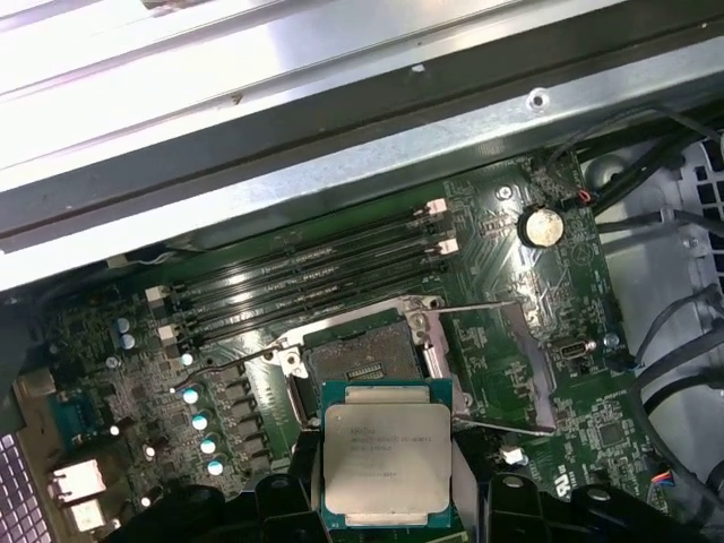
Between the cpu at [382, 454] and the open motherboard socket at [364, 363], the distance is 9.4 cm.
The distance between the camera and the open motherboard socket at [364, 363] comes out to 24.3 cm.
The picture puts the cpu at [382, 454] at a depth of 15.0 cm.
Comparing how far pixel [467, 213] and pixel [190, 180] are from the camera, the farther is pixel [467, 213].
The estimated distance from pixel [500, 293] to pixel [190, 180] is 19.2 cm.
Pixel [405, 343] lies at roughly 24.2 cm from the camera.
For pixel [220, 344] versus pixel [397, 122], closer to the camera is pixel [397, 122].
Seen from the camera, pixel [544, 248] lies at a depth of 24.3 cm.
